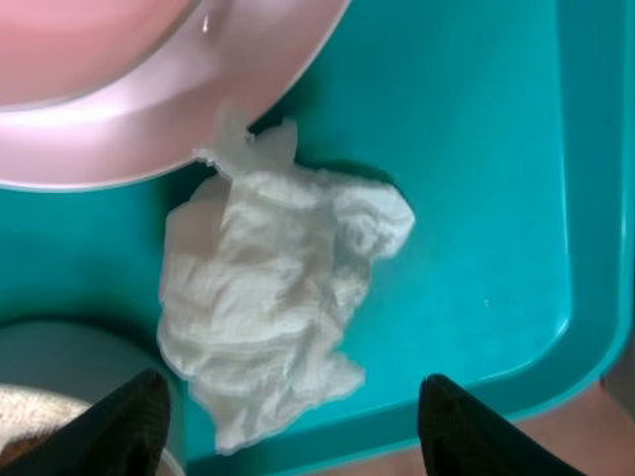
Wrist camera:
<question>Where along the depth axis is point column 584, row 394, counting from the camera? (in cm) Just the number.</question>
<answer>22.8</answer>
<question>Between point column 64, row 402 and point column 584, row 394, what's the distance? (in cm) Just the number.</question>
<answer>24.1</answer>
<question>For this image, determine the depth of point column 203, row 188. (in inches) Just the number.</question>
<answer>5.1</answer>
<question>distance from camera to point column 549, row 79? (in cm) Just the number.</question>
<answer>14.1</answer>
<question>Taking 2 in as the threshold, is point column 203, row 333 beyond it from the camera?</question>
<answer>yep</answer>
